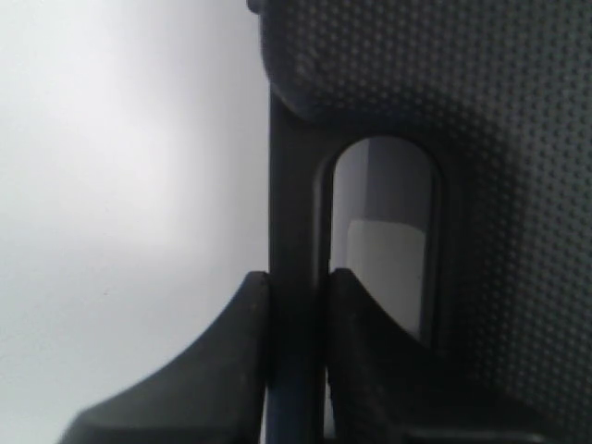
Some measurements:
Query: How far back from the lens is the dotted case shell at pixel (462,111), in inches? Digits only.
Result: 3.2
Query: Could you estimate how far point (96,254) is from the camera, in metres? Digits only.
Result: 0.158
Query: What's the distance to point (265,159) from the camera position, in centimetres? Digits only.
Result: 14.2
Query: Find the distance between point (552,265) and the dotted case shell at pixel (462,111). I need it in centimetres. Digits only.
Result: 3.4
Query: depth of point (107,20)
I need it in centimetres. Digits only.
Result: 14.2
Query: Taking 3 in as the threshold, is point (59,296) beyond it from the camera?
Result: yes
